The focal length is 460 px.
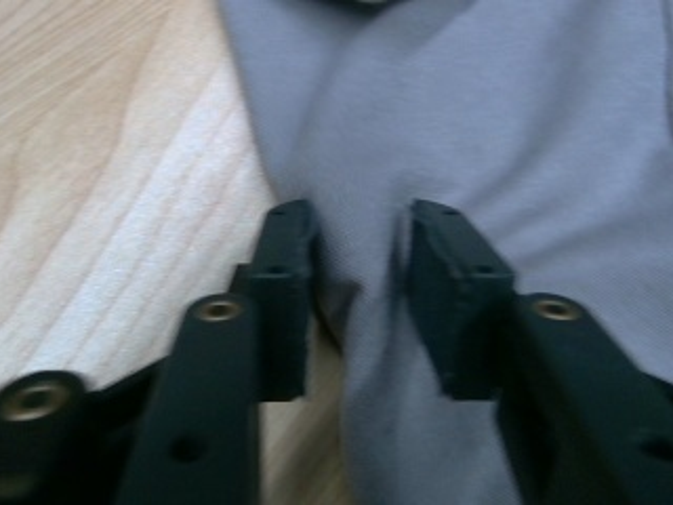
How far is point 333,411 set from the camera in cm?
9.7

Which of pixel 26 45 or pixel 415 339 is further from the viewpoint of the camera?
pixel 26 45

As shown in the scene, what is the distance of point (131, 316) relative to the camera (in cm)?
10.8

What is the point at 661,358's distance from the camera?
0.335ft

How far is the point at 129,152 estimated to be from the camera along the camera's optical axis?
12.1 cm

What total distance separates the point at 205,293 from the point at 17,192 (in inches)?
2.23

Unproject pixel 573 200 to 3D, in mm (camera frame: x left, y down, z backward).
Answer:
(-58, -13, -113)

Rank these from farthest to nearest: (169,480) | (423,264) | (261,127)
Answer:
(261,127), (423,264), (169,480)

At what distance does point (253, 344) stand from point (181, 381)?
1.1 centimetres

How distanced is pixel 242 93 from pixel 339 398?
83mm

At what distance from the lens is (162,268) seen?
0.368ft

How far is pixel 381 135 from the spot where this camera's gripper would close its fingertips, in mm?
32

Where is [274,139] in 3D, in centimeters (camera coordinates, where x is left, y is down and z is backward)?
(1.5, -2.8, -11.3)

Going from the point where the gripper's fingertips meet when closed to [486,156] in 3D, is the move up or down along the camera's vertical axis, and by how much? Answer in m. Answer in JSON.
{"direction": "up", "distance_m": 0.027}

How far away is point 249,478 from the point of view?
4.7cm

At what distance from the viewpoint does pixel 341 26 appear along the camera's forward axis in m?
0.134

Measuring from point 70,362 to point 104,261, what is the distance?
25 millimetres

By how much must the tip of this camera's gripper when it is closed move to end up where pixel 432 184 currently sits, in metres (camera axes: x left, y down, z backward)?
(-0.016, -0.019, -0.001)

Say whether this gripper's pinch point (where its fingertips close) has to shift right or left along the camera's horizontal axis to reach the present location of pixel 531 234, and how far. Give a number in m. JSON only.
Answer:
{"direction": "right", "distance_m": 0.038}

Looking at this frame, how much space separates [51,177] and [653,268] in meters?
0.150

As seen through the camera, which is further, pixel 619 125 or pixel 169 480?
pixel 619 125

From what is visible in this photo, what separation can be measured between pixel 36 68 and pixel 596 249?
0.512 feet

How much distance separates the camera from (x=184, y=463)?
4.8cm

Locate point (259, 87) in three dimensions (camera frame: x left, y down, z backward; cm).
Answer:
(2.0, -4.3, -12.0)

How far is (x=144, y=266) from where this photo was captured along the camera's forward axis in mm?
112

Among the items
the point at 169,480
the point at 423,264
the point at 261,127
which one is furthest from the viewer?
the point at 261,127

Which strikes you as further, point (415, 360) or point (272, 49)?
point (272, 49)
